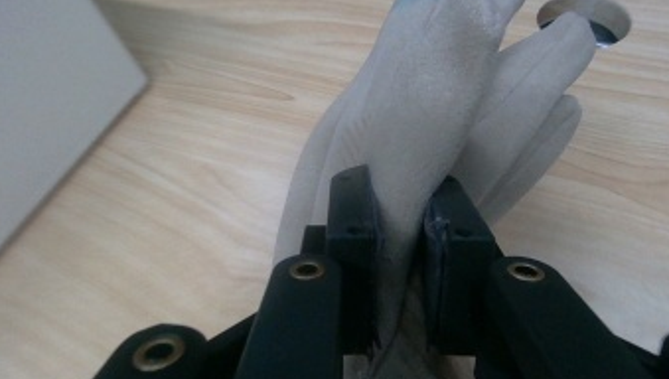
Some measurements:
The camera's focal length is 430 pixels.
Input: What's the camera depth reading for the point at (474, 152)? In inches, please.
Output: 4.3 inches
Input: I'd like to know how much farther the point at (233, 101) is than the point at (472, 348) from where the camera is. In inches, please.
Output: 7.0 inches
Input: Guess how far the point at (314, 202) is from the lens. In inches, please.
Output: 4.4 inches
